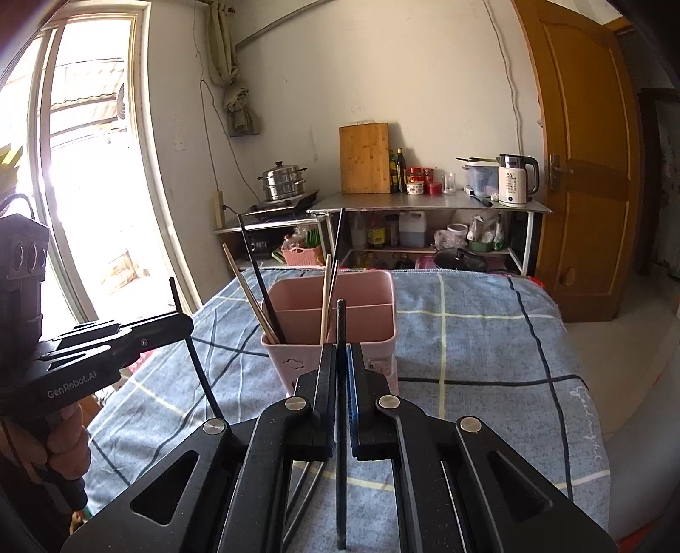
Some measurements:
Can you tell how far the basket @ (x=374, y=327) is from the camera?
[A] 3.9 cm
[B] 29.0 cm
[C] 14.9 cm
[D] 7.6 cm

[B] 29.0 cm

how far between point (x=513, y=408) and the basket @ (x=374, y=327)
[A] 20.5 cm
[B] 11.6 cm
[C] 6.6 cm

[A] 20.5 cm

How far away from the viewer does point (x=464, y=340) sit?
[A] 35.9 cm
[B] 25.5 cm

[A] 35.9 cm

